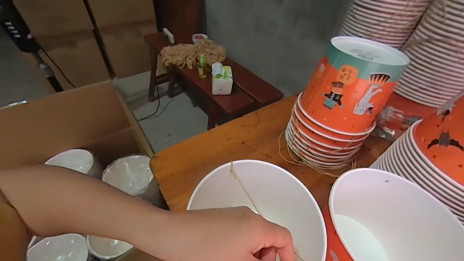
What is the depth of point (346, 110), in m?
0.352
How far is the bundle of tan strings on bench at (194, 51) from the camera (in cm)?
118.7
